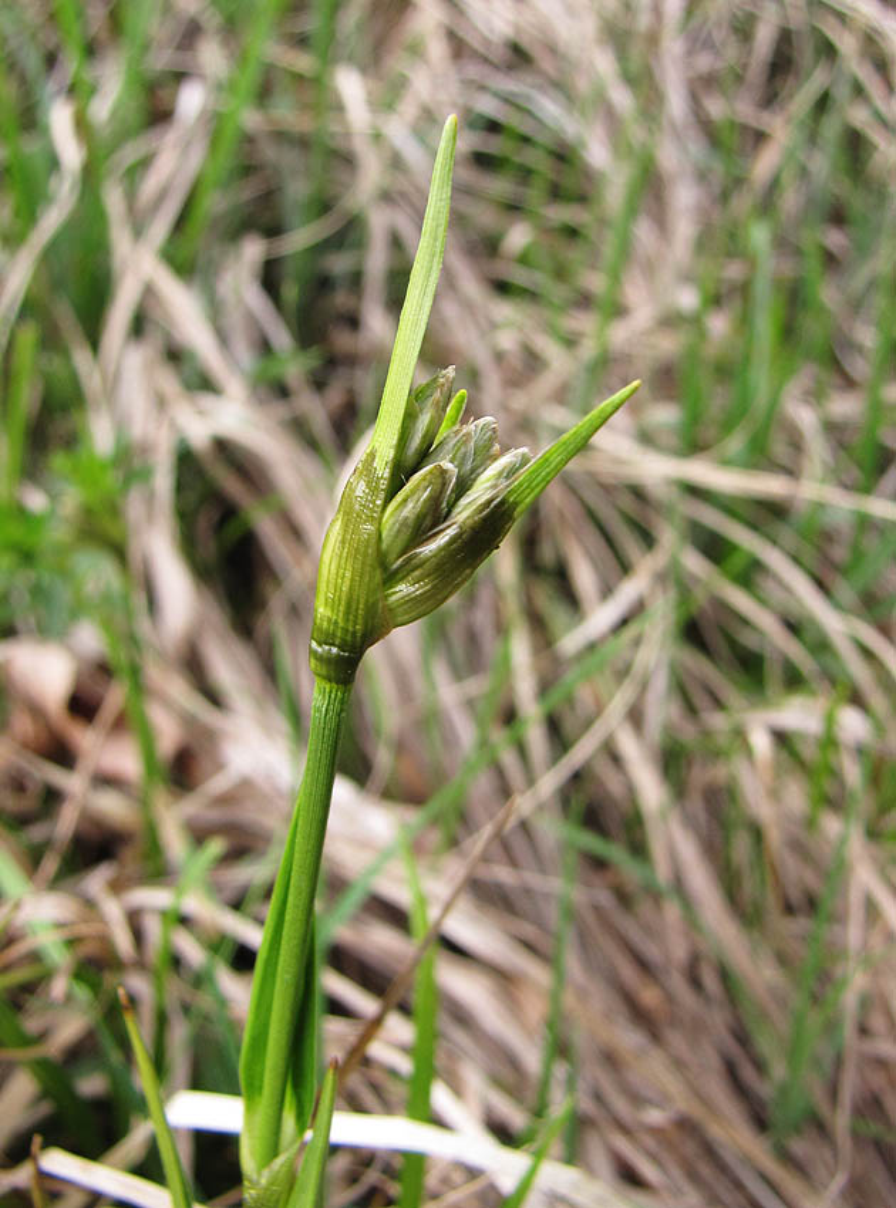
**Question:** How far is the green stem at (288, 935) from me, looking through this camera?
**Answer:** around 4.4 inches

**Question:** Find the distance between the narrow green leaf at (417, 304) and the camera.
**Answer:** around 3.9 inches

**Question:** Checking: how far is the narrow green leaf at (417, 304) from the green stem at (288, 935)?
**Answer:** around 1.8 inches

